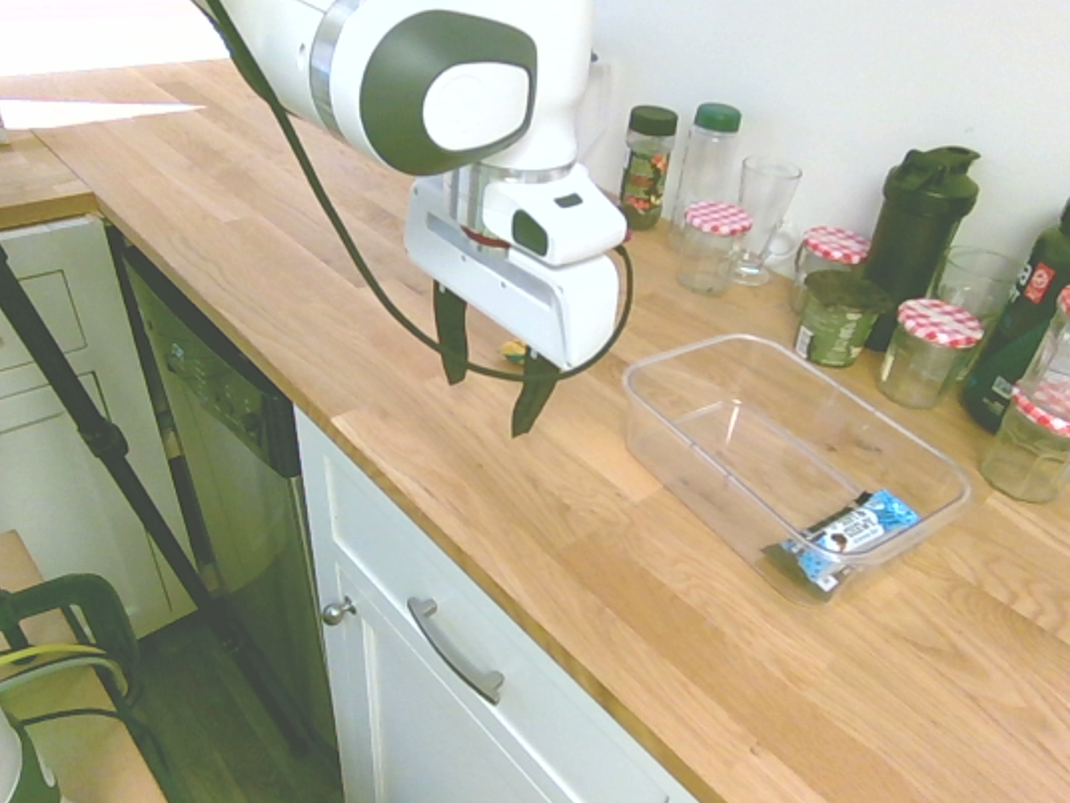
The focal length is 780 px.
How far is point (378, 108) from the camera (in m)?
0.392
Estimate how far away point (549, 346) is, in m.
0.542
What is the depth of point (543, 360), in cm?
56.5
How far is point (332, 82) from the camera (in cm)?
40.6
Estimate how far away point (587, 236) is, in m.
0.491
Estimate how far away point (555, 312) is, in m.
0.525
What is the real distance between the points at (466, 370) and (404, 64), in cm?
32.1
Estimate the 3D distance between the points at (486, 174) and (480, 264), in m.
0.086
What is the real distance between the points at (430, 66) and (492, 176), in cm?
11.2
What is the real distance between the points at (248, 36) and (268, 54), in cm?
1.5
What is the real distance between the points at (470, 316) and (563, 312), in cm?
15.0
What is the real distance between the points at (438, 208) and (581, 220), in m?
0.136
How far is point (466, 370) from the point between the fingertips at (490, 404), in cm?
4.2
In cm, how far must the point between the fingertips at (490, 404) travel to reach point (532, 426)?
4.8
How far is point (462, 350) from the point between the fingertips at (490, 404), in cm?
5.1
